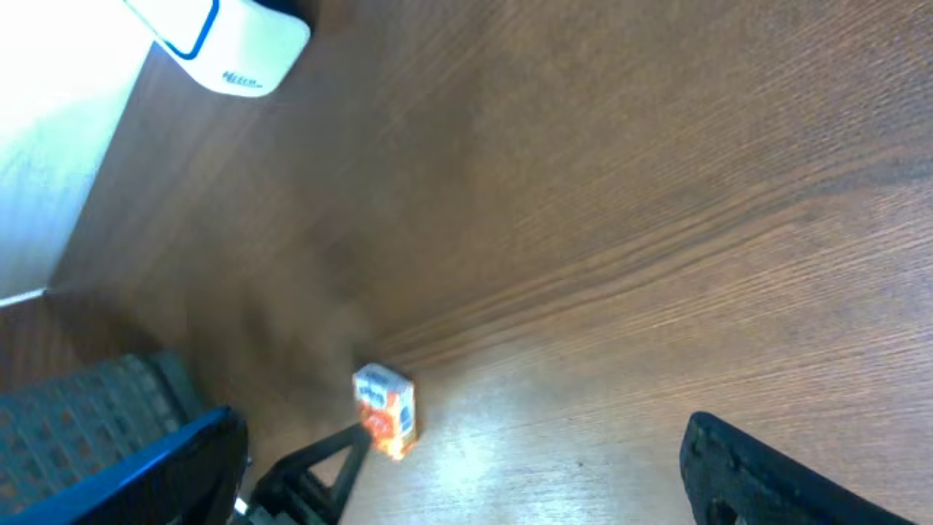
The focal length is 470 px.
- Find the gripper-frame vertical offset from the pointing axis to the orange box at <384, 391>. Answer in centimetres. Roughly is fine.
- Move the gripper 20 cm down.
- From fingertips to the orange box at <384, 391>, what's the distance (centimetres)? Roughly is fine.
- It measures 33 cm.
